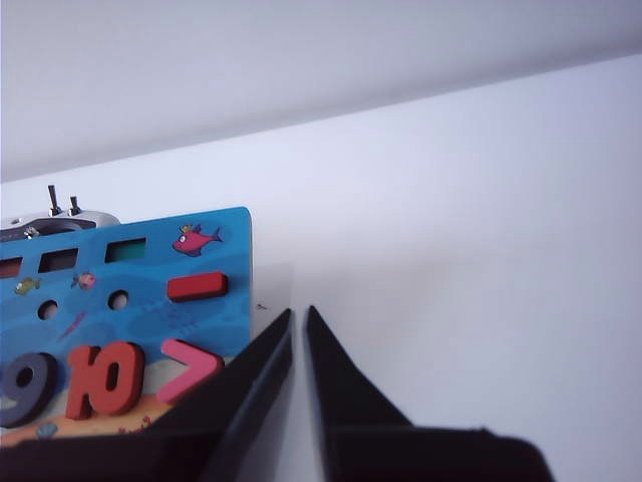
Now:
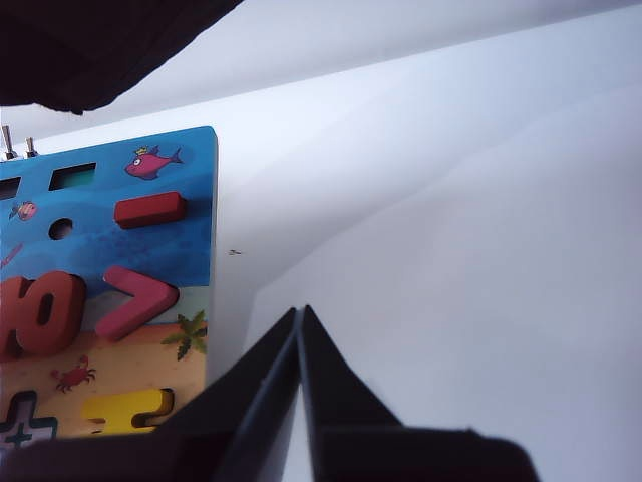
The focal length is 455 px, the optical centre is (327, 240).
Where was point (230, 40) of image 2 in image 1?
[247, 83]
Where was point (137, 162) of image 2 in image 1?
[183, 239]
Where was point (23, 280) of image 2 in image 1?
[91, 349]
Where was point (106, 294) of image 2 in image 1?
[163, 362]
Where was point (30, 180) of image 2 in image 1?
[87, 251]
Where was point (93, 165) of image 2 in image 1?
[143, 240]
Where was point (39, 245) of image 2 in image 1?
[100, 314]
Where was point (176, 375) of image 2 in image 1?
hidden
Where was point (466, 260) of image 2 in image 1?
[466, 324]
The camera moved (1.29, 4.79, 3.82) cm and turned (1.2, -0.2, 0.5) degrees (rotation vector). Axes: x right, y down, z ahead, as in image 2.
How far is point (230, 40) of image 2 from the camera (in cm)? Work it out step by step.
Match in image 1: (247, 83)
Lens distortion: small
With the camera's turn undone = (247, 83) rotated by (-1.2, 0.2, -0.5) degrees = (248, 94)
Disparity in y = 94 - 40 = 54 px
Pixels from centre = 94 - 240 = -146 px
Depth = (focal length * move down - pixels from centre * move ahead) / disparity = (455 * 4.79 - (-146) * 3.82) / 54 = (2179.45 - (-557.72)) / 54 = 2737.17 / 54 = 50.7 cm
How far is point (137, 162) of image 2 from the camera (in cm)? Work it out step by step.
Match in image 1: (183, 239)
Lens distortion: small
With the camera's turn undone = (183, 239) rotated by (-1.2, 0.2, -0.5) degrees = (185, 250)
Disparity in y = 250 - 162 = 88 px
Pixels from centre = 250 - 240 = 10 px
Depth = (focal length * move down - pixels from centre * move ahead) / disparity = (455 * 4.79 - 10 * 3.82) / 88 = (2179.45 - 38.2) / 88 = 2141.25 / 88 = 24.3 cm
